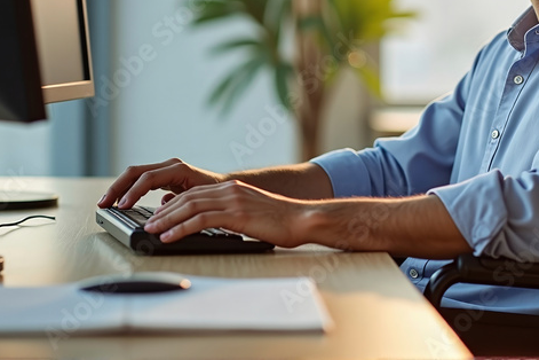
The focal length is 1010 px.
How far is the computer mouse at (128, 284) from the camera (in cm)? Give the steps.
Endpoints: (78, 289), (190, 281)
Real size: about 10.7 cm
Size in pixels = sqrt((190 - 78)^2 + (289 - 281)^2) = 112 px
Depth = focal length * real size / size in pixels = 1010 * 10.7 / 112 = 96.5 cm
